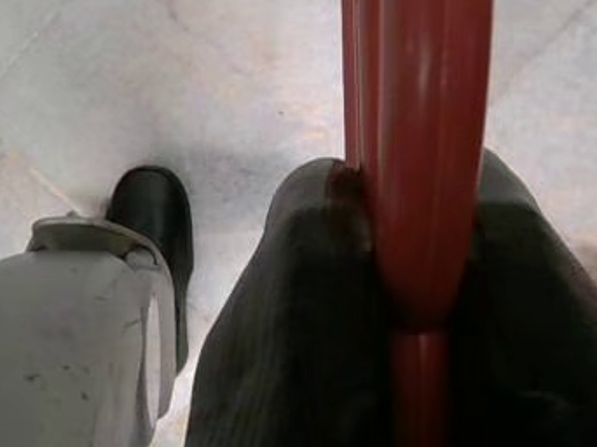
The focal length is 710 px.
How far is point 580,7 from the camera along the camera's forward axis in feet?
2.136

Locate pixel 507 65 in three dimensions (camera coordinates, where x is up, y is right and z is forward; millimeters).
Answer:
(145, 192, 653)

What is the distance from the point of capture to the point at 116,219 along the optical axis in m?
0.595

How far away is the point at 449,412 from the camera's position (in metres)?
0.065

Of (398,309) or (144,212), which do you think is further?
(144,212)

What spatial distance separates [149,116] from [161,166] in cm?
4.5

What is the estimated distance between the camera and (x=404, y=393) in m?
0.065

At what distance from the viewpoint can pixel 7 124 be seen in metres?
0.610

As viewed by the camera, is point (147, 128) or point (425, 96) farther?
point (147, 128)

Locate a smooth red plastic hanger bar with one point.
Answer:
[416,67]

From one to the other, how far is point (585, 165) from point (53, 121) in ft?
1.622

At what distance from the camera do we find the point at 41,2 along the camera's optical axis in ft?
1.962

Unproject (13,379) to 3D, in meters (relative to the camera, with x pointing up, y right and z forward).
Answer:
(-0.034, -0.063, 0.156)

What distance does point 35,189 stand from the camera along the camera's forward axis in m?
0.620

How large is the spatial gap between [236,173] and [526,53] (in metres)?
0.289

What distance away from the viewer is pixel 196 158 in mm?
626

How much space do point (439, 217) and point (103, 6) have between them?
0.600 meters
